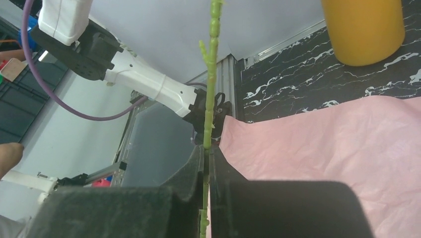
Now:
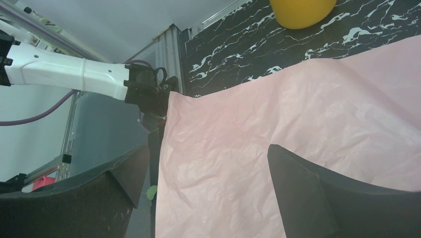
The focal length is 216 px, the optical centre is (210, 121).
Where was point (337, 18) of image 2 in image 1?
[403, 57]
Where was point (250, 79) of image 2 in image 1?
[304, 110]
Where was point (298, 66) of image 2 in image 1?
[357, 101]
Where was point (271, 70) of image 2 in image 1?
[327, 103]
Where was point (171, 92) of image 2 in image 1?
[226, 116]
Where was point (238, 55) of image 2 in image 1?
[293, 87]
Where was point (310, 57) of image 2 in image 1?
[370, 94]
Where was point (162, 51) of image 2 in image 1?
[218, 78]
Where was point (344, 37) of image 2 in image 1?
[411, 77]
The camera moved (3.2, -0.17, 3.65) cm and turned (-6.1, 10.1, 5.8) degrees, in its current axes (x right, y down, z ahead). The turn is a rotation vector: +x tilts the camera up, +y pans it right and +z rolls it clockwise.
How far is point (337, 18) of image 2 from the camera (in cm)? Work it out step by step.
In image 1: (403, 57)
Lens distortion: small
Without the rotation = (403, 57) rotated by (6.1, -10.1, -5.8) degrees = (342, 25)
Disparity in y = 25 - 18 = 7 px, too small to triangulate
Depth by eye ≈ 41.2 cm
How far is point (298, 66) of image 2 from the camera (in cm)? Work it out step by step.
In image 1: (357, 101)
Lens distortion: small
Without the rotation = (357, 101) rotated by (6.1, -10.1, -5.8) degrees = (305, 69)
Disparity in x = 305 - 298 = 7 px, too small to triangulate
Depth by eye ≈ 39.7 cm
